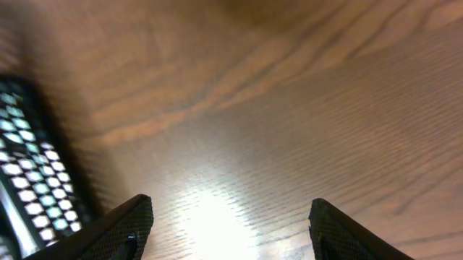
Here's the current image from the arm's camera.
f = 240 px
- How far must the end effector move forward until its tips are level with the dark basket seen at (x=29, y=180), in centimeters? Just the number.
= 9.0
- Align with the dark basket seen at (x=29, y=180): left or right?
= left
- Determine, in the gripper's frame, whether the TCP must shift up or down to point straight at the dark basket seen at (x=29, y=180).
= down
